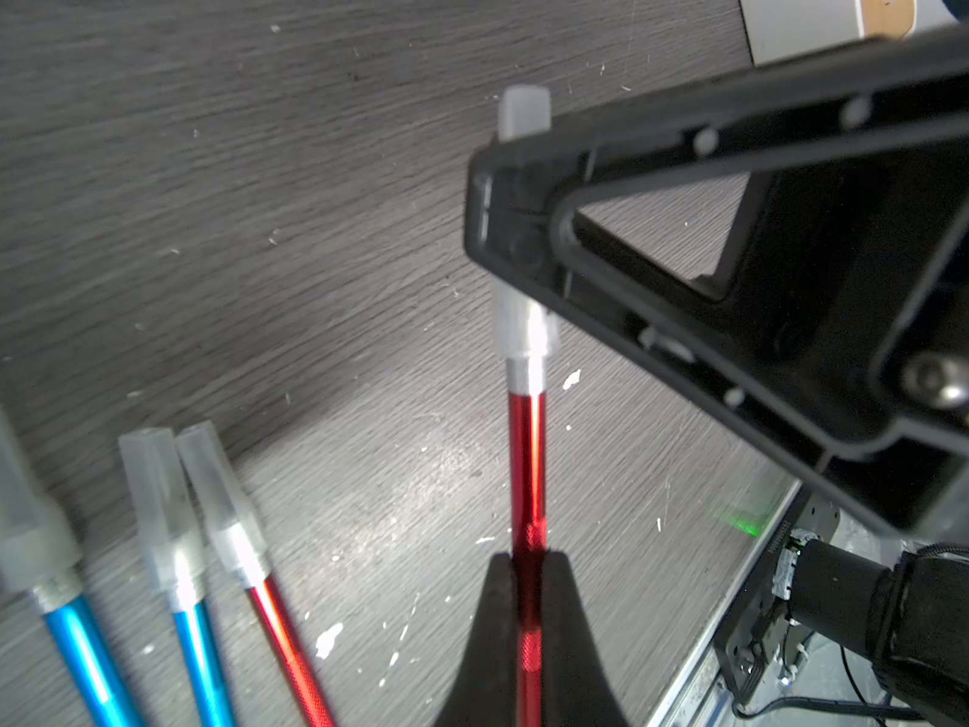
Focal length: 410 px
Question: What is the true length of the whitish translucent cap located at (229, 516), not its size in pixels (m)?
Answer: My estimate is 0.05 m.

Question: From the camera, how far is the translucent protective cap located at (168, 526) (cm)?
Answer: Roughly 11 cm.

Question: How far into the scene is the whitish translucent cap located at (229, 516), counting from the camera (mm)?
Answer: It's roughly 117 mm from the lens.

